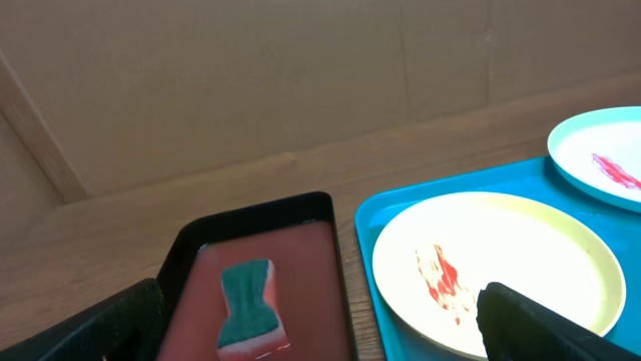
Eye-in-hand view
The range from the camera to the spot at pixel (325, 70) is 22.4in.
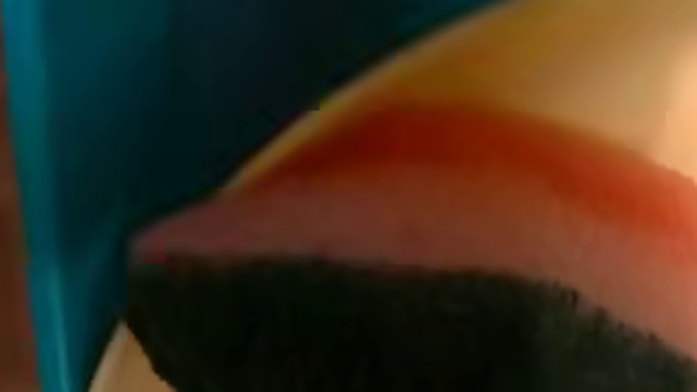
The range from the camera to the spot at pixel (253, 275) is 3.4in.
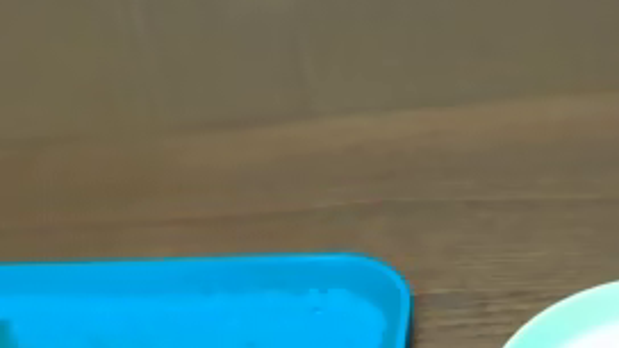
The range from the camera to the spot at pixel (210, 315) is 16.6in.
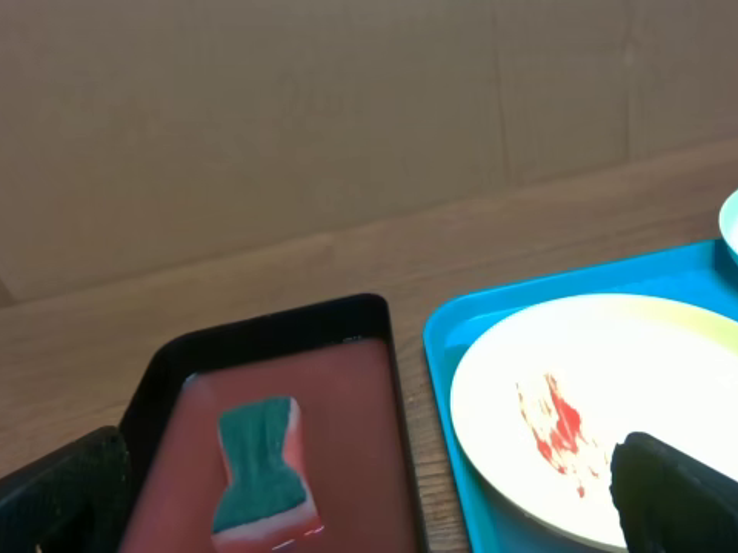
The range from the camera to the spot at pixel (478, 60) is 21.6in.
